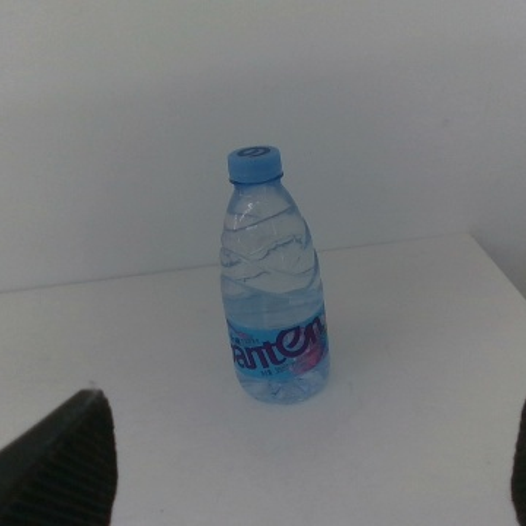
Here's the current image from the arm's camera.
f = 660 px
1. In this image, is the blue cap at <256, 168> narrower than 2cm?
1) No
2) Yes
1) No
